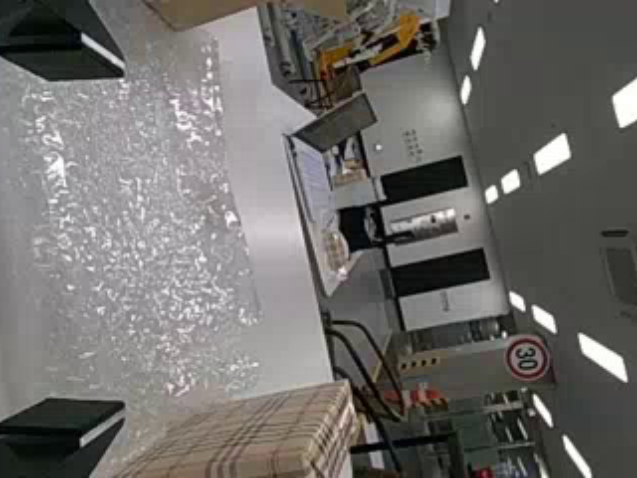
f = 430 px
Can you estimate how far the spot at (52,146) is from the spot at (265,375) in meters?
0.267 m
Locate the bubble wrap and estimate the distance from the camera (meters).
(136,218), 0.257 m
